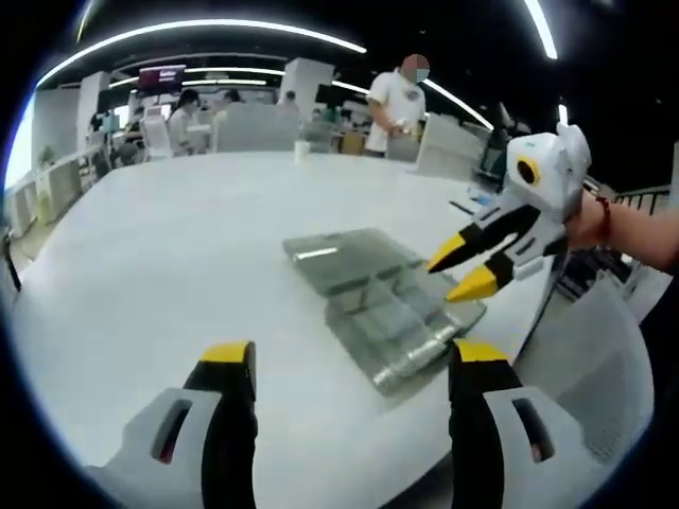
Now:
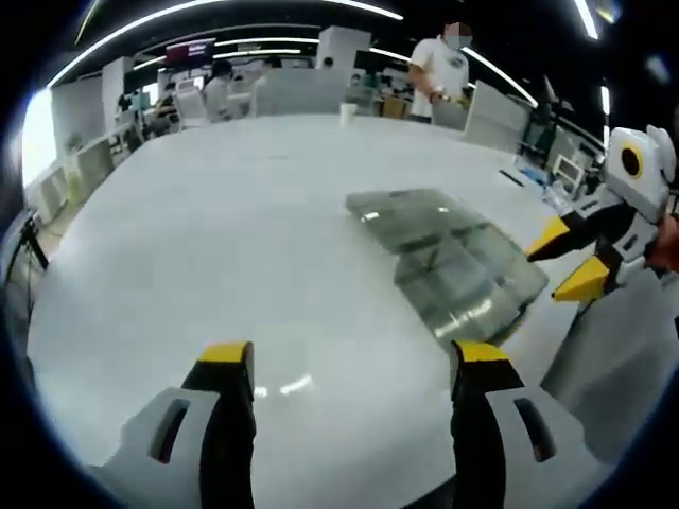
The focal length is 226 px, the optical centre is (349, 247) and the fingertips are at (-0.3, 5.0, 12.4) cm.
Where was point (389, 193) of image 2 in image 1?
[325, 236]
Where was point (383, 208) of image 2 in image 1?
[315, 252]
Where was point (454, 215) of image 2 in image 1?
[383, 256]
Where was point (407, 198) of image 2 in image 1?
[341, 241]
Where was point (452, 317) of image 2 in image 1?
[382, 356]
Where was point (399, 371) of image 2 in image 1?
[333, 408]
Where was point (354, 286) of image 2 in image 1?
[288, 329]
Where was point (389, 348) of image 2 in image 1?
[325, 387]
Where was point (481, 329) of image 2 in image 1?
[407, 367]
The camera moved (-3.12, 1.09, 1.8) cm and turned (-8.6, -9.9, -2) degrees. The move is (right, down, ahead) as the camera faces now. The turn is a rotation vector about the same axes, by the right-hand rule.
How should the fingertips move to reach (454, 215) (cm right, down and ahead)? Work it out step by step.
Match in image 1: (383, 256)
Lens distortion: too large to triangulate
Depth ≈ 30.0 cm
Right of the camera ≈ 15.3 cm
Down from the camera ≈ -4.5 cm
Offset = (right, down, depth) − fingertips = (15.3, -4.5, 30.0) − (-0.3, 5.0, 12.4) = (15.6, -9.5, 17.6) cm
Between the fingers? no
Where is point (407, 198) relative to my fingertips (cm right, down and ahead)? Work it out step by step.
Match in image 1: (341, 241)
Lens distortion: too large to triangulate
Depth ≈ 32.2 cm
Right of the camera ≈ 8.7 cm
Down from the camera ≈ -7.2 cm
Offset = (right, down, depth) − fingertips = (8.7, -7.2, 32.2) − (-0.3, 5.0, 12.4) = (9.0, -12.2, 19.8) cm
Between the fingers? no
